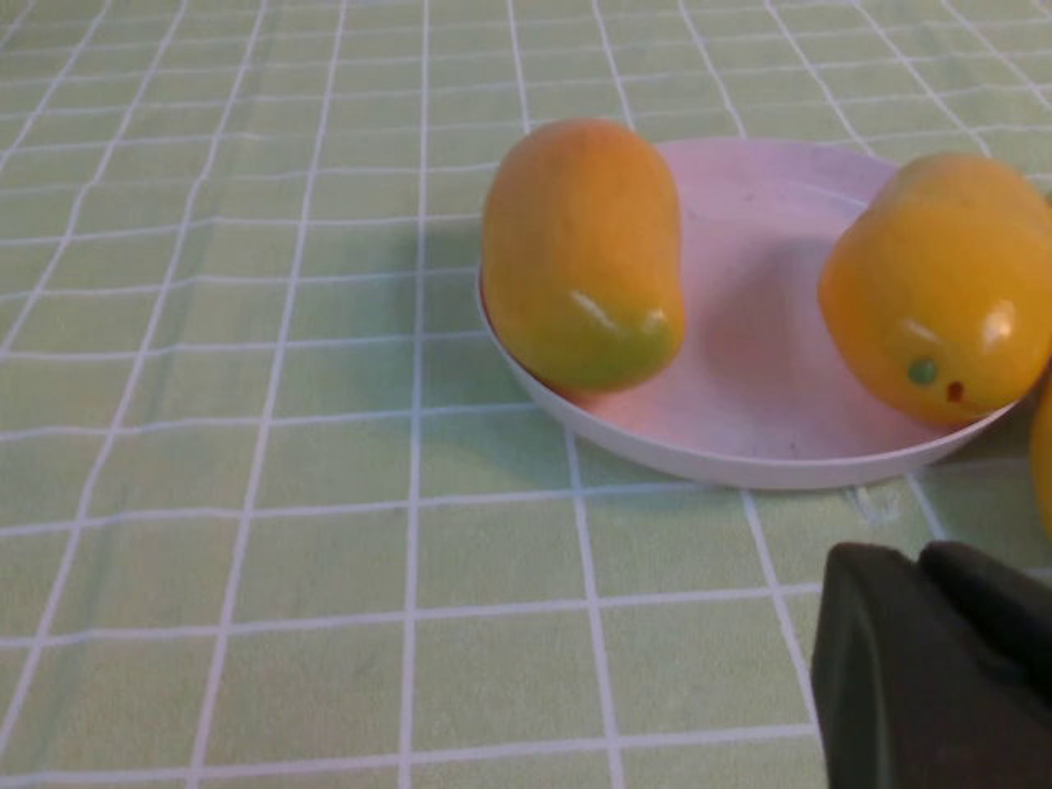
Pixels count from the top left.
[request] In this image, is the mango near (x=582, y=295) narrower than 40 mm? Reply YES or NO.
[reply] NO.
